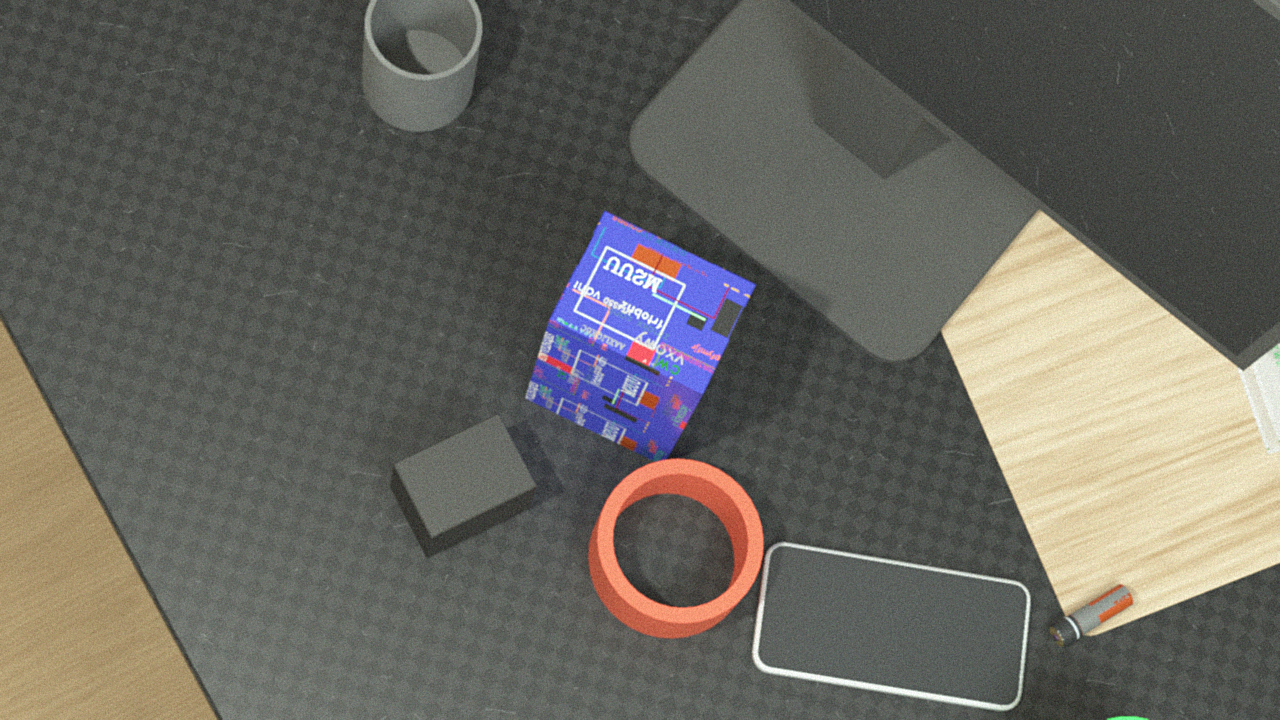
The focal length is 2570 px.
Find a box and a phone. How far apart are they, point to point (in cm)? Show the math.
Box: at (462, 485), depth ≈ 140.6 cm
Phone: at (891, 627), depth ≈ 146.5 cm
Difference in the image plane ≈ 25.4 cm
Depth difference = 146.5 - 140.6 = 5.9 cm
Total distance = √(difference in the image plane² + depth difference²) = √(25.4² + 5.9²) = 26.1 cm
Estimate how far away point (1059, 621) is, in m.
1.476
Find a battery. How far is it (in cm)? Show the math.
Pixel: (1091, 615)
Edges: (1053, 638), (1129, 592)
Size in the image = √((1129 - 1053)² + (638 - 592)²) = 89 px
True size ≈ 5.3 cm
Distance = focal length × true size / size in the image = 2570 × 5.3 / 89 = 153.0 cm
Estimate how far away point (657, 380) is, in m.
1.347
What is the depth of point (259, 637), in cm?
142.7
